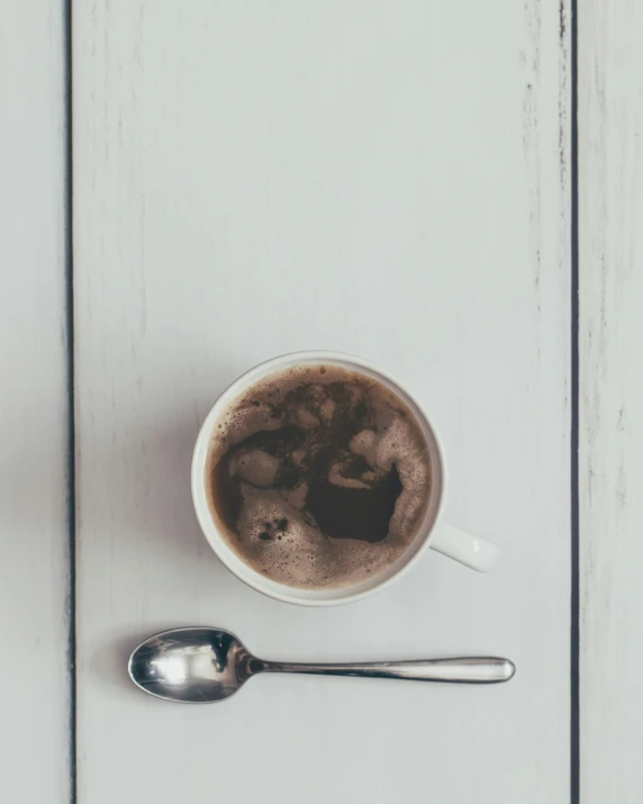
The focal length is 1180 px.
[INFO] the white mug at column 404, row 562 to the spoon handle at column 413, row 670 dist: 2.3 in.
[INFO] the white mug at column 404, row 562 width, estimated: 3.2 in.
[INFO] the mug handle at column 463, row 548 breadth: 0.4 in.
